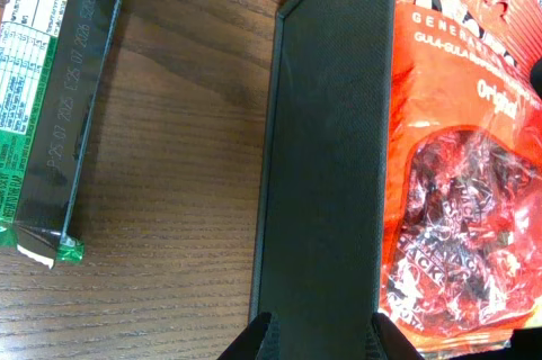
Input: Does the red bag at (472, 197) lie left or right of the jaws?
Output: right
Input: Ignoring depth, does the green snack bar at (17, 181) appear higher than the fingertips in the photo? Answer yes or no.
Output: yes
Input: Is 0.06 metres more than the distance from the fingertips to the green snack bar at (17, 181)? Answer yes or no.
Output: no
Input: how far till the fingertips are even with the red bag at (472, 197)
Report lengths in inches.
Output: 1.9
